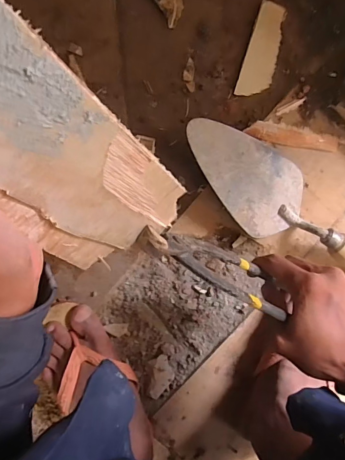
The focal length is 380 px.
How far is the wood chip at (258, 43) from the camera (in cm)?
40.4
